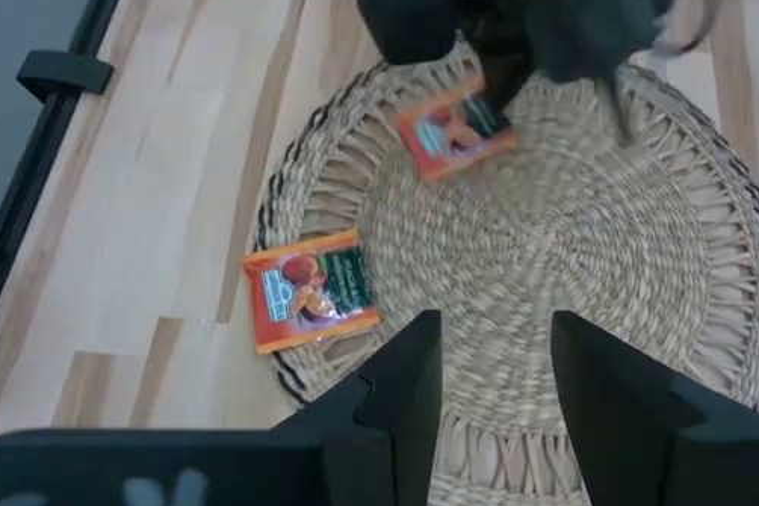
Width across the orange sachet seen at column 313, row 302, please. Use mm. Number only.
Answer: 72
Can you tell how far the orange sachet seen at column 313, row 302 is from the camera? Use mm. Number only.
Answer: 309
